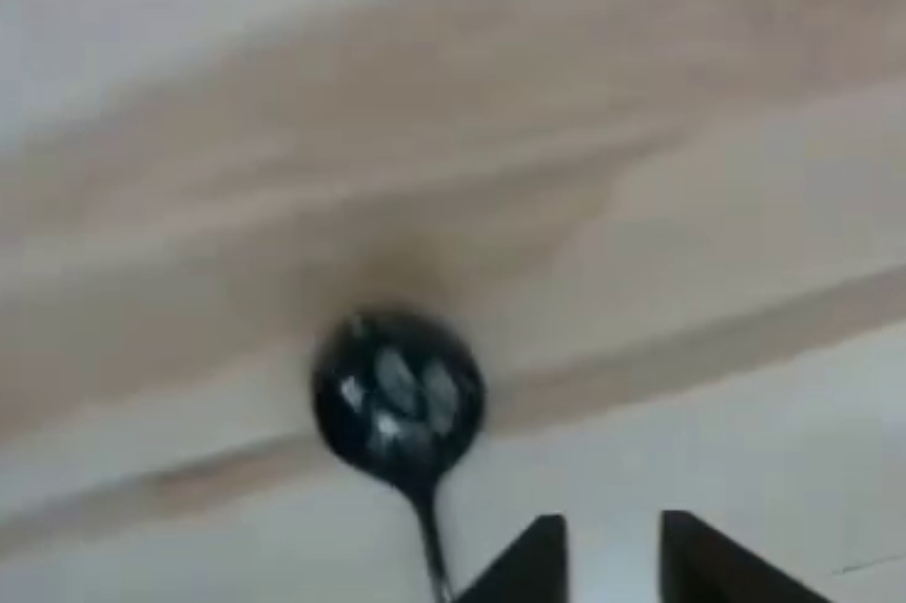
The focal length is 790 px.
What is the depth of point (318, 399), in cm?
18.4
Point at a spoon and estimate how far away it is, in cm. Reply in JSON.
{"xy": [396, 374], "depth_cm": 18.1}
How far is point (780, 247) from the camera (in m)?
0.19
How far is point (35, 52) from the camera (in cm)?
15.1
